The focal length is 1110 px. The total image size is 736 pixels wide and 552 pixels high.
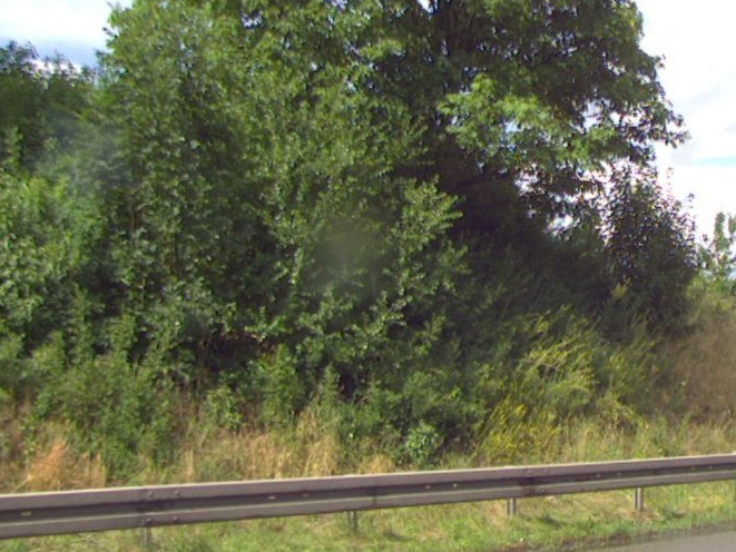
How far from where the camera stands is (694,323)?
22305mm

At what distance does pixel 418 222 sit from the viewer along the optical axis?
14.8 metres

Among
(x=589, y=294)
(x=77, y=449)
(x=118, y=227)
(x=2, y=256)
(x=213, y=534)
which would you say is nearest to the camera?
(x=213, y=534)

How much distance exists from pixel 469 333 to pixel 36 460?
711cm

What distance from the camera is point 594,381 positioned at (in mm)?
17881

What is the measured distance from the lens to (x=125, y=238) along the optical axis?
1381 cm

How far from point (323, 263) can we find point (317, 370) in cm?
139

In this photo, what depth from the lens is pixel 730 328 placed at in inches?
1018

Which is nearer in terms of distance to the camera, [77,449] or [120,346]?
[77,449]

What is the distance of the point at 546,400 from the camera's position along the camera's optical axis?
16.4 m

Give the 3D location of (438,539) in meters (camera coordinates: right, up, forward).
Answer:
(0.64, -2.29, 9.82)

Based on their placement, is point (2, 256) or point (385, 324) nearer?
point (2, 256)

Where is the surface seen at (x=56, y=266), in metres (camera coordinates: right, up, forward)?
(-3.45, 0.07, 12.80)

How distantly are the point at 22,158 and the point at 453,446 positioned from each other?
7198mm

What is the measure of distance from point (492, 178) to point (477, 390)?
13.3ft

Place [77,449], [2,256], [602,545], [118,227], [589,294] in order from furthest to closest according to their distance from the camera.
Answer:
[589,294]
[118,227]
[2,256]
[77,449]
[602,545]

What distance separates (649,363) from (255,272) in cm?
853

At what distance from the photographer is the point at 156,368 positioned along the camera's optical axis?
519 inches

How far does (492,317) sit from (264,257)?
4.27 meters

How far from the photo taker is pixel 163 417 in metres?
12.3

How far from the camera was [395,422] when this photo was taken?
14.5m

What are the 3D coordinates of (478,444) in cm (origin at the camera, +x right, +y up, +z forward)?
(152, -220, 1487)

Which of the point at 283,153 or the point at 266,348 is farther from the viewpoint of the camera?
the point at 266,348
